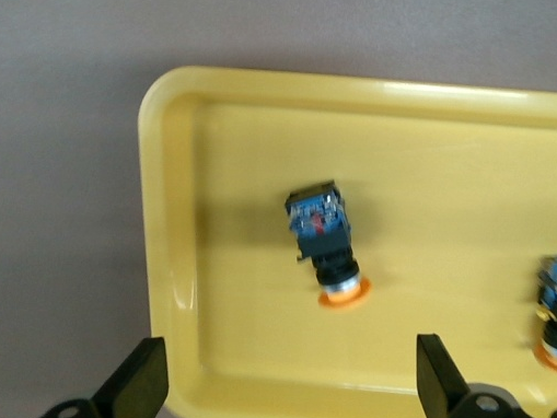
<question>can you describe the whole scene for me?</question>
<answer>a shallow yellow tray with rounded corners sits on a plain grey surface. inside it is a small black and blue part with an orange end, and a similar one is partly cut off at the right edge. two black gripper fingers poke in from the bottom of the view.</answer>
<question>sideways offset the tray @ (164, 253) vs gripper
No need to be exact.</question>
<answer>4 in to the left</answer>
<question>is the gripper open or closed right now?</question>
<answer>it's open, with a wide gap between its two fingers.</answer>
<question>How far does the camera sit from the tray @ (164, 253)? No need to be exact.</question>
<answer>11 in</answer>
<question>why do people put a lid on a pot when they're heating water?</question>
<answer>the lid traps heat and steam, so the water boils sooner.</answer>
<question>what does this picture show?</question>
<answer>a yellow tray on a grey surface holding two small black and blue parts with orange ends, with dark gripper fingers at the bottom edge.</answer>
